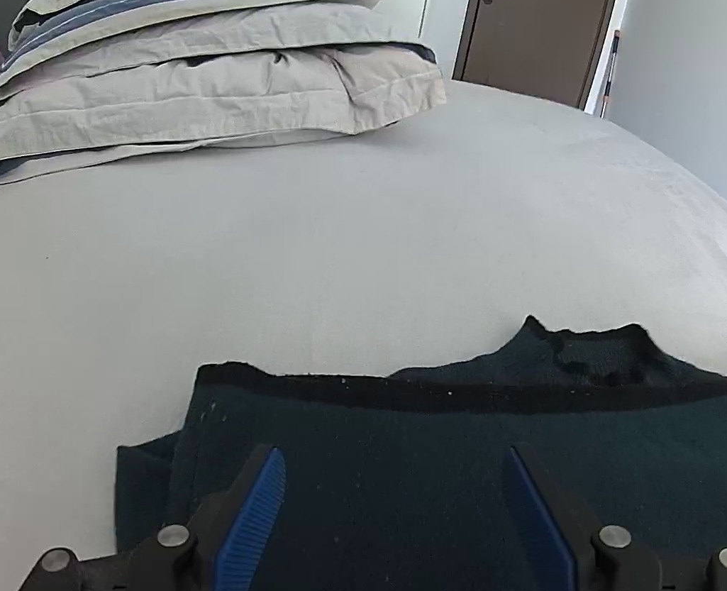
At what distance from the camera does point [374, 110] appear, in inches? Number only.
=> 20.8
Estimate the distance from the camera to point [634, 384]. (in inches) Number only.
=> 9.5
How far apart are point [374, 110] and point [524, 28] in real space, point to point, in inches? Number only.
=> 96.3
I want to know how far point [620, 237] is from the camera. (in inches) Number only.
=> 18.2
Looking at this photo, what's the depth of point [639, 388], in inches? Number only.
=> 9.3
